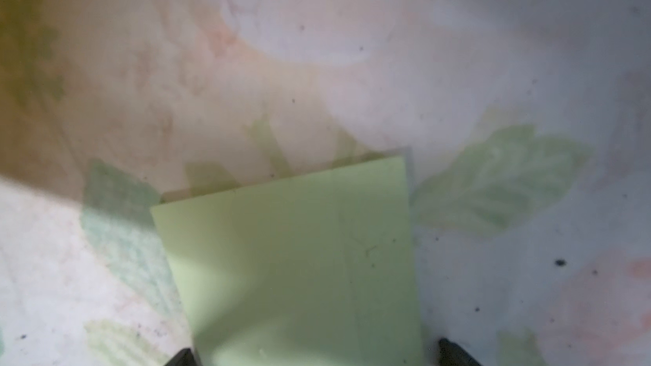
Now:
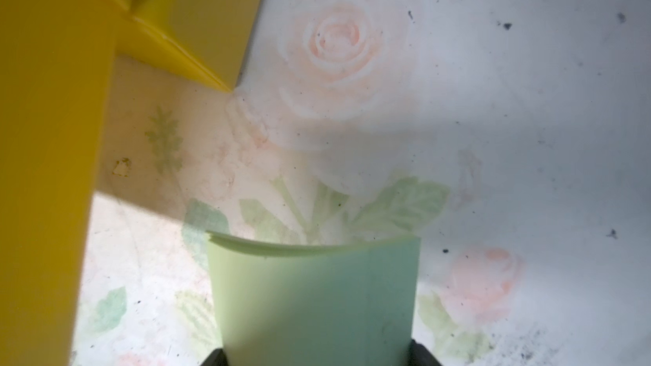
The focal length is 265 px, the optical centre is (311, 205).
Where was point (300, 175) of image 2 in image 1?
[303, 117]
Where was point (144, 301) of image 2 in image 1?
[32, 336]
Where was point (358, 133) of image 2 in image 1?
[426, 28]
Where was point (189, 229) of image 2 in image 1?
[95, 218]
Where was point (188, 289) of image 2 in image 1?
[106, 318]
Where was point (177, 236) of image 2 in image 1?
[74, 229]
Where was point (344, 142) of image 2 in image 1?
[395, 47]
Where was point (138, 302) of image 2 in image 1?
[23, 337]
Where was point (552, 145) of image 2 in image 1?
out of view
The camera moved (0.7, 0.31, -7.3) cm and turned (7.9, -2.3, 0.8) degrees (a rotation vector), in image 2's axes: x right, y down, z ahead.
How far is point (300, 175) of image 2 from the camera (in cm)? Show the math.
Same point in image 1: (303, 117)
Lens distortion: small
With the camera's turn undone = (303, 117) rotated by (-7.9, 2.3, -0.8) degrees = (313, 156)
Disparity in y = 156 − 175 = -19 px
Pixels from centre = 156 − 205 = -49 px
Depth = (focal length × move down − pixels from centre × move ahead) / disparity = (265 × 0.31 − (-49) × (-7.3)) / (-19) = (82.15 − 357.7) / (-19) = -275.55 / (-19) = 14.5 cm
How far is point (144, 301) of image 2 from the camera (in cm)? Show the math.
Same point in image 1: (32, 336)
Lens distortion: small, but non-square pixels can throw off triangulation
Estimated depth ≈ 16.8 cm
